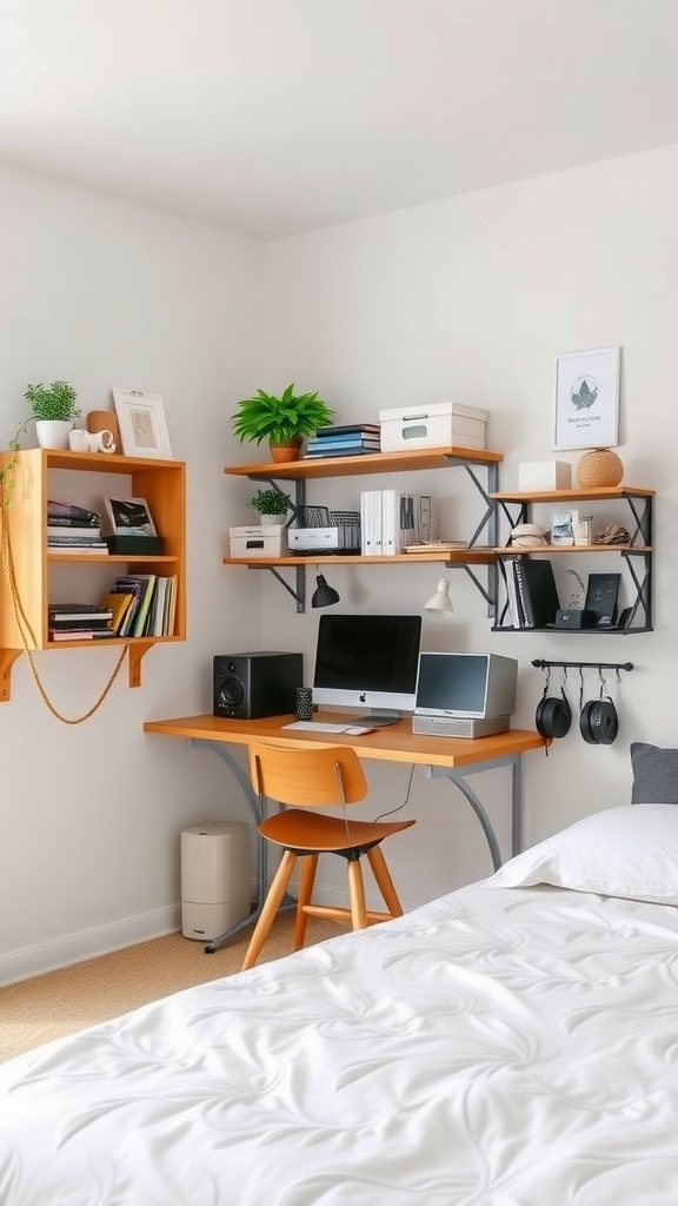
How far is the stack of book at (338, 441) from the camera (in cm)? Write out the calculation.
Opposite edges: (306, 444), (380, 438)
Actual size ≈ 27.0 cm
Size in pixels = √((380 − 306)² + (444 − 438)²) = 74 px
Focal length ≈ 1200 px
Distance from the camera = focal length × actual size / size in pixels = 1200 × 27.0 / 74 = 437.8 cm
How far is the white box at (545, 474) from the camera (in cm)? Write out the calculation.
Opposite edges: (518, 476), (572, 476)
Actual size ≈ 17.8 cm
Size in pixels = 572 − 518 = 54 px
Distance from the camera = focal length × actual size / size in pixels = 1200 × 17.8 / 54 = 395.6 cm
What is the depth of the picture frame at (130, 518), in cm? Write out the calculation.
Opposite edges: (104, 499), (157, 534)
Actual size ≈ 22.6 cm
Size in pixels = √((157 − 104)² + (534 − 499)²) = 64 px
Distance from the camera = focal length × actual size / size in pixels = 1200 × 22.6 / 64 = 423.8 cm
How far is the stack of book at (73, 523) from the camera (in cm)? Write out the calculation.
Opposite edges: (46, 527), (102, 527)
Actual size ≈ 18.3 cm
Size in pixels = 102 − 46 = 56 px
Distance from the camera = focal length × actual size / size in pixels = 1200 × 18.3 / 56 = 392.1 cm
